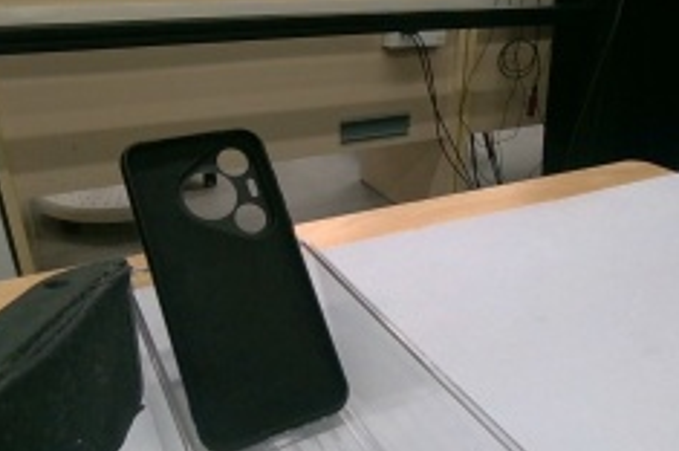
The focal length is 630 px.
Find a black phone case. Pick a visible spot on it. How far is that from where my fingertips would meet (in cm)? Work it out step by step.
Where the fingertips would meet: pixel (421, 284), depth: about 11.4 cm
Black phone case: pixel (258, 365), depth: about 31.8 cm
Forward = object depth - fingertip depth = 31.8 - 11.4 = 20.4 cm
Right of the fingertips: about -6.5 cm
Down from the fingertips: about 5.5 cm
Total distance = sqrt(forward^2 + right^2 + down^2) = sqrt(20.4^2 + (-6.5)^2 + 5.5^2) = 22.1 cm
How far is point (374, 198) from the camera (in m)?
2.217
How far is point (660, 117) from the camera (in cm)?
143.1
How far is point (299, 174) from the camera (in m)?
2.410
